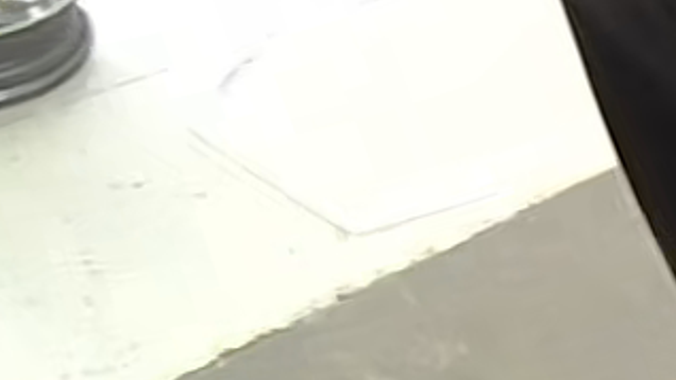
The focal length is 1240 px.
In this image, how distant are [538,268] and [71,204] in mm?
364

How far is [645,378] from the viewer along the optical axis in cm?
78.9

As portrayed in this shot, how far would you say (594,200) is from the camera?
0.996 metres

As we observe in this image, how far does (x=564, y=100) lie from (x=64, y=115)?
2.641 ft

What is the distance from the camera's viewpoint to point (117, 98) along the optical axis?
115.2 cm

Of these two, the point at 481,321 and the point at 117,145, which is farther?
the point at 117,145

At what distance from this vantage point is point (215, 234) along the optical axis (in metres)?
0.966

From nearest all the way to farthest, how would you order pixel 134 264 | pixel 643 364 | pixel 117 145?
pixel 643 364, pixel 134 264, pixel 117 145

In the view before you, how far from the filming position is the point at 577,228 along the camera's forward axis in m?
0.950

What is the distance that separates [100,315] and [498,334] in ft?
0.914

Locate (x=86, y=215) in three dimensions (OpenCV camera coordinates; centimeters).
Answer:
(-19.8, 2.0, 96.1)

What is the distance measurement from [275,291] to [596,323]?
23.1 centimetres

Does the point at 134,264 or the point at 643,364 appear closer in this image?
the point at 643,364

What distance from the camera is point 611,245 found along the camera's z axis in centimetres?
92.0

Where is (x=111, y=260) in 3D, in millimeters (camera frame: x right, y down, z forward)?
(-171, 53, 921)

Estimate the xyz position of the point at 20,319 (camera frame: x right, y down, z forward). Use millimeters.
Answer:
(-223, 91, 852)

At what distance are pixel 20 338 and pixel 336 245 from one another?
25.1 cm

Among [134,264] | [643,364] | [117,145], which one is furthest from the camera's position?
[117,145]

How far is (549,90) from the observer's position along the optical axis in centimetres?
167.2

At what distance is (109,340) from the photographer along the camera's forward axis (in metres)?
0.849

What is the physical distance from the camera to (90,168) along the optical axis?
1.016 m

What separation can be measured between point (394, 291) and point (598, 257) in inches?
6.03
